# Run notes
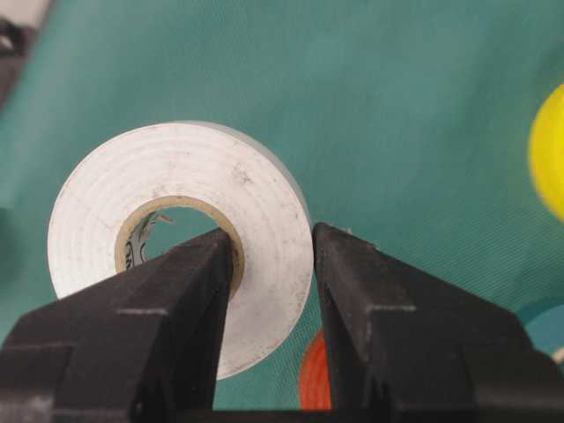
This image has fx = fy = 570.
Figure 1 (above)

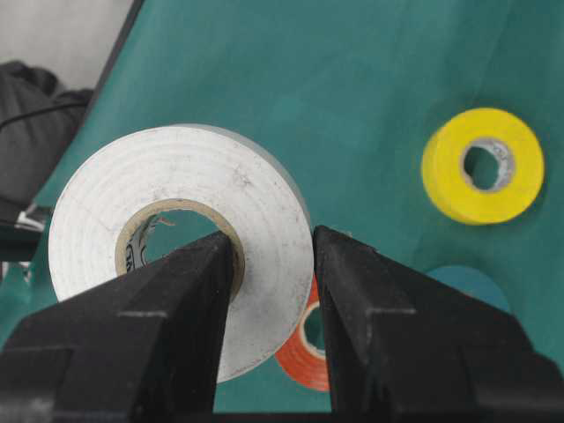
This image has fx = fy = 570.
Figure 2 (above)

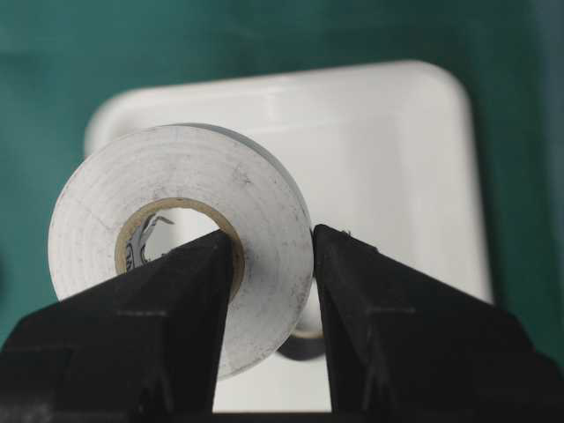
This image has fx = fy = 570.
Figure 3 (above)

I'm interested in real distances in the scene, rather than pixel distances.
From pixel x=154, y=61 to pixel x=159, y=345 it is 0.30 meters.
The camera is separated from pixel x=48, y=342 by 0.08 meters.
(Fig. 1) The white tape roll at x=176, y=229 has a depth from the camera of 0.23 meters.
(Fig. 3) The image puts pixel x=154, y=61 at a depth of 0.35 meters.
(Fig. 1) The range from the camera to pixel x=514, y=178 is 0.23 meters.
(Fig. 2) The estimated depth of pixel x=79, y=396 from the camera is 0.08 meters.
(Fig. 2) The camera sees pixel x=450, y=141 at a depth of 0.34 meters.
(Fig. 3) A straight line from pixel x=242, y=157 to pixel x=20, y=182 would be 0.25 meters long.
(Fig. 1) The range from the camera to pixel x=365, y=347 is 0.09 meters.
